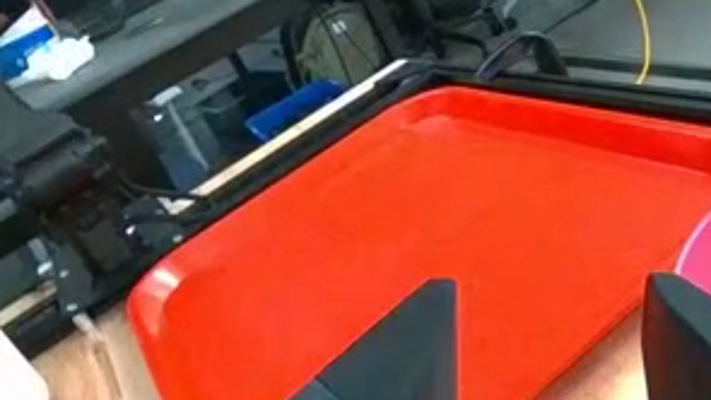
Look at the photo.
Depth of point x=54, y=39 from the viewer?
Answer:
127.7 cm.
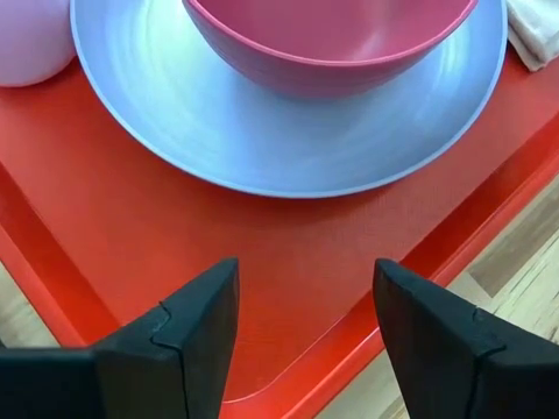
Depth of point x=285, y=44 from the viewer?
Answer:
23.1 cm.
